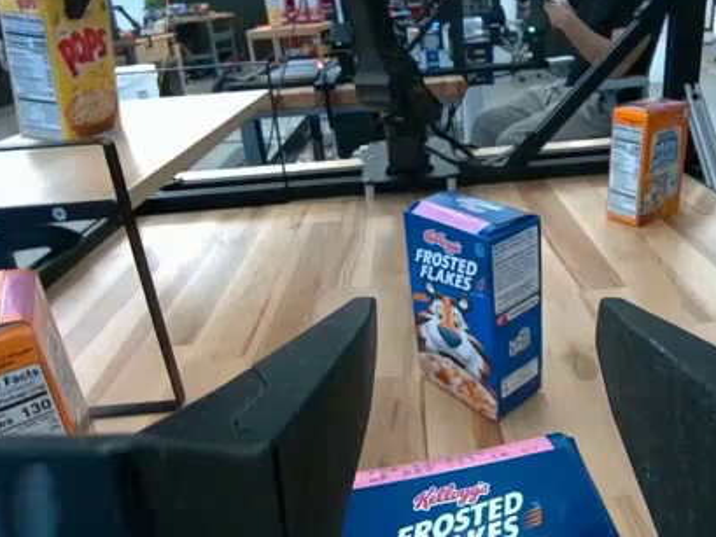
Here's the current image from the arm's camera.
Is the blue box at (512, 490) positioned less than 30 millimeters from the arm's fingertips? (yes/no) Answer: No
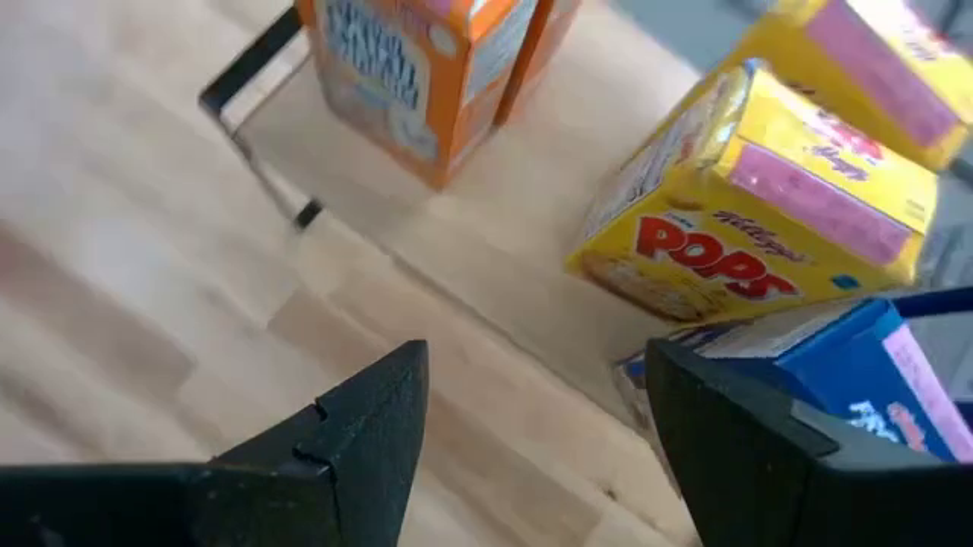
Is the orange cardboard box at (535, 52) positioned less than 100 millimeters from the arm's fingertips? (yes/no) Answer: No
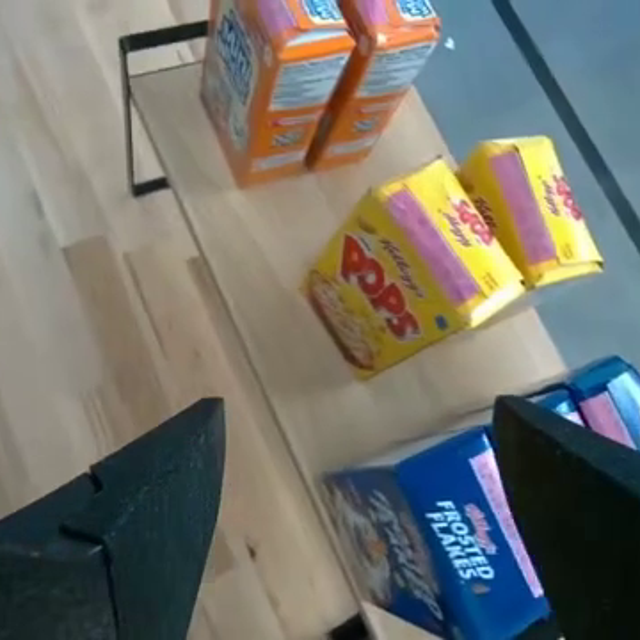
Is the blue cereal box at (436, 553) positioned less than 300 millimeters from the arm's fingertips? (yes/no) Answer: Yes
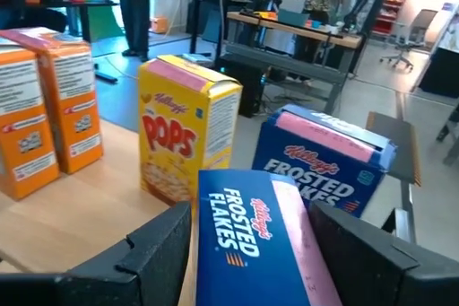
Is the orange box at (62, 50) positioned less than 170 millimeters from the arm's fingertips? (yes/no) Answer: No
